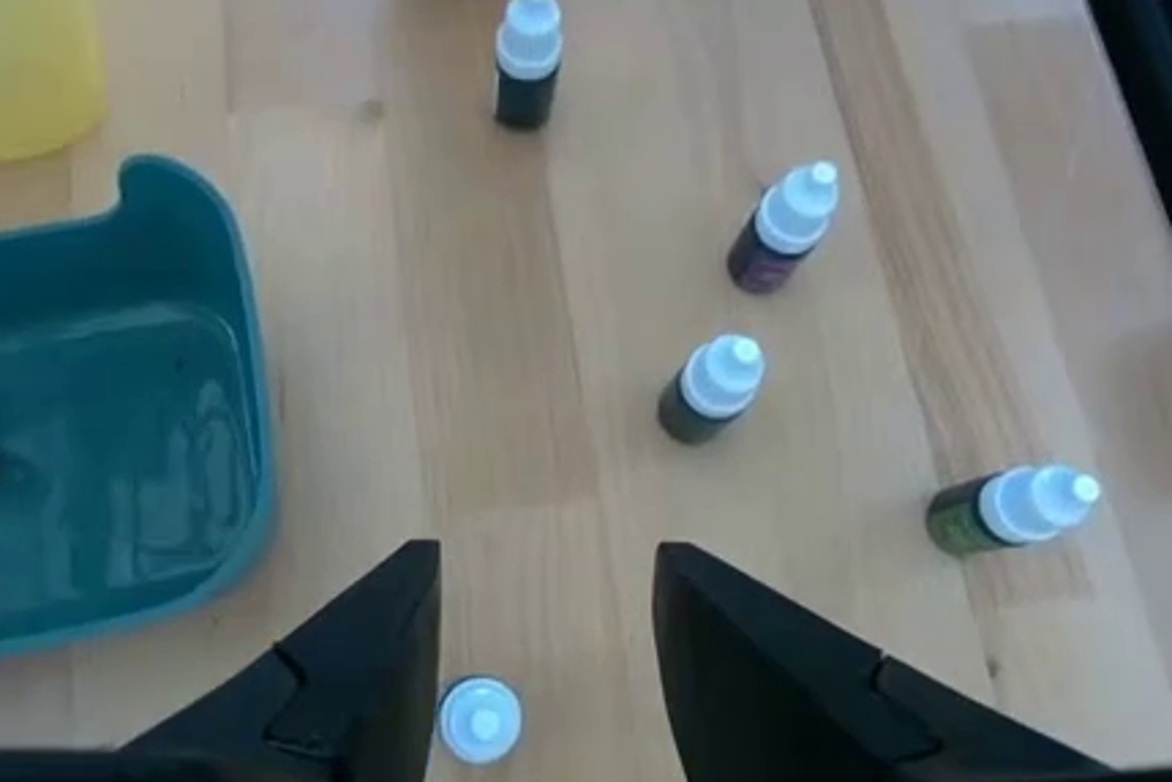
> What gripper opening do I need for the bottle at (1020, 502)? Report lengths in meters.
About 0.018 meters
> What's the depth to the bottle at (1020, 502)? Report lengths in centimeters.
About 20.4 centimeters
